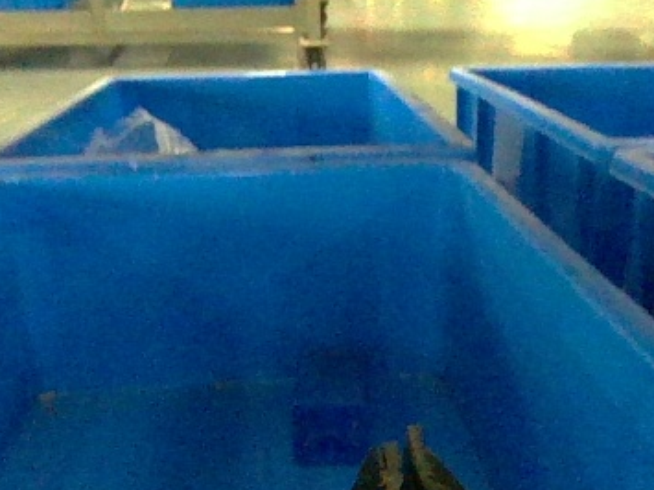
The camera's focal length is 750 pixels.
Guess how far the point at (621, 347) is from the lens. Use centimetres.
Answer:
24.7 centimetres
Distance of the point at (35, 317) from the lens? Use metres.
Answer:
0.496 metres
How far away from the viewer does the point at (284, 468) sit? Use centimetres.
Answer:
43.1 centimetres
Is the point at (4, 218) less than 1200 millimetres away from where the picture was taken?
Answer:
yes
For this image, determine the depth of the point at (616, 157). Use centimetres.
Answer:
48.1 centimetres
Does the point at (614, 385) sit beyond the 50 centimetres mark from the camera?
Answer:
no
